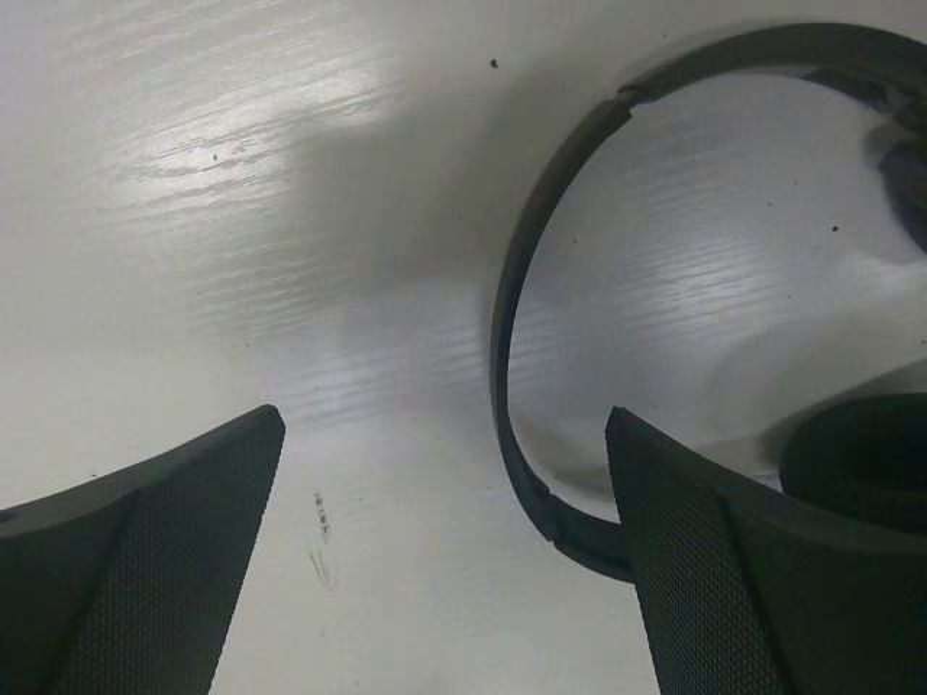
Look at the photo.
**Question:** In a left-to-right mirrored copy of this picture, which half holds the black headphones @ <877, 65>: right or left?
**Answer:** left

**Question:** Which edge of the image, left or right, is the earcup @ <855, 462> closer to than the gripper is?
**Answer:** right

**Question:** Suppose a haze effect is added that grows stronger toward the bottom of the picture; which of the earcup @ <855, 462> or the black headphones @ <877, 65> looks hazier?
**Answer:** the earcup

